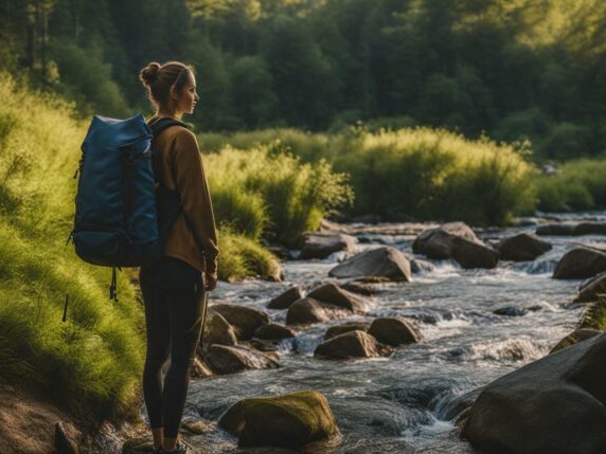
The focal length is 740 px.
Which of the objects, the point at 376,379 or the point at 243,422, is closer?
the point at 243,422

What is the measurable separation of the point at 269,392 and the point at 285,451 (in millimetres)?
1484

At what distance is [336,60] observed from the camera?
70467mm

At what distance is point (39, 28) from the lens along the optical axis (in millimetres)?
47090

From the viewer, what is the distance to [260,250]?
12.7 meters

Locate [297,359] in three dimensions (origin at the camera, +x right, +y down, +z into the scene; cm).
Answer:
(-6, 139, 771)

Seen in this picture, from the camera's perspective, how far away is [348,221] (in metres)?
21.4

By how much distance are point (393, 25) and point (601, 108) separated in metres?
26.5

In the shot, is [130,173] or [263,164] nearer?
[130,173]

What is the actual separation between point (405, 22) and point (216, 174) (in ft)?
205

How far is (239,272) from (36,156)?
12.5 ft

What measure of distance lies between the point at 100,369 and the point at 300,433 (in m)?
1.49

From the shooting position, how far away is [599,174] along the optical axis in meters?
30.3

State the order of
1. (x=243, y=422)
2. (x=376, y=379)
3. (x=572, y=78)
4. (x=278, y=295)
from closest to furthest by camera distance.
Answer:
(x=243, y=422) < (x=376, y=379) < (x=278, y=295) < (x=572, y=78)

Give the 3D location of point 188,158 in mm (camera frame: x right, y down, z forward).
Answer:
(-576, -345, 3681)

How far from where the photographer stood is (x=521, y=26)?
218 ft

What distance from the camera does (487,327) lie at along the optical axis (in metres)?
9.06

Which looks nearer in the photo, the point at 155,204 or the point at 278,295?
the point at 155,204

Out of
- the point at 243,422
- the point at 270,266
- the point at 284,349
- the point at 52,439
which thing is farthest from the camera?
the point at 270,266

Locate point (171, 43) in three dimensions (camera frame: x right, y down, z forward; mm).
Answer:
(-13078, -18168, 72780)

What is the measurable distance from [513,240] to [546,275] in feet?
6.66

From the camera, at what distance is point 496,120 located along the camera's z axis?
6000 centimetres

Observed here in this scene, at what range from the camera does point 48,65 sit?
4112cm
